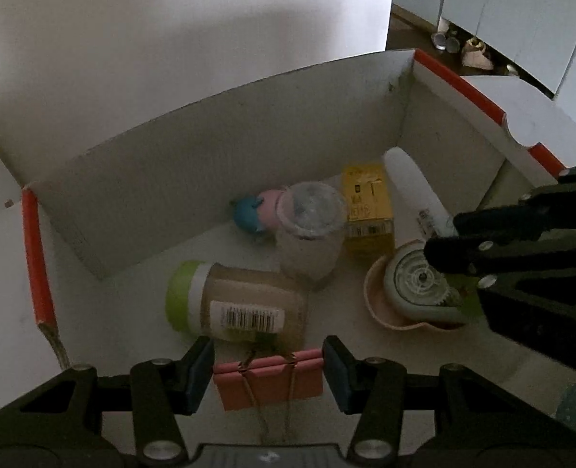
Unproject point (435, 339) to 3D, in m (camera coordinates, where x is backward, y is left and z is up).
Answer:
(-0.208, -0.095, -0.065)

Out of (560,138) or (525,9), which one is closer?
(560,138)

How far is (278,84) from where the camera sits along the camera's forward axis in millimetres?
199

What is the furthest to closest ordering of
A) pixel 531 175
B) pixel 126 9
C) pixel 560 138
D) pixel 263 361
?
pixel 126 9 > pixel 560 138 > pixel 531 175 > pixel 263 361

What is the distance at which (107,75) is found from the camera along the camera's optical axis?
0.773m

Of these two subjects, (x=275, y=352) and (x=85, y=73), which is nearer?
(x=275, y=352)

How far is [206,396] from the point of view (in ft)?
0.626

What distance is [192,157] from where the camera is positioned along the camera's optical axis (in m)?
0.203

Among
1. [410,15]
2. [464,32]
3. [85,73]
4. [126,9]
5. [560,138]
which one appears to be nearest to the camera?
[560,138]

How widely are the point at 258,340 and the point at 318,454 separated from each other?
0.450ft

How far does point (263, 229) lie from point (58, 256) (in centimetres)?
12.8

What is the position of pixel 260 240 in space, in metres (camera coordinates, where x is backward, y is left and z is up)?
(-0.248, 0.019, -0.005)

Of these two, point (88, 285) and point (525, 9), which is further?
point (525, 9)

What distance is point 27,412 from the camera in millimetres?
58

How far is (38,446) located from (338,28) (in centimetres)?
117.4

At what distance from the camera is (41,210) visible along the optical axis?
158mm

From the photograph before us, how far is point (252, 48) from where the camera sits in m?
0.920

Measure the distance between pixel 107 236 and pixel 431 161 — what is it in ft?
0.796

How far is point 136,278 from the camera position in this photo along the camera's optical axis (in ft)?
0.768

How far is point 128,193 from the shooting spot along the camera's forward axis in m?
0.194

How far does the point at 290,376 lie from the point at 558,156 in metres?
0.398

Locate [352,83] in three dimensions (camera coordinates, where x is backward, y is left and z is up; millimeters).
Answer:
(-224, -44, 101)

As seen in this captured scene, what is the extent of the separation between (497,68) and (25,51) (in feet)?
7.608
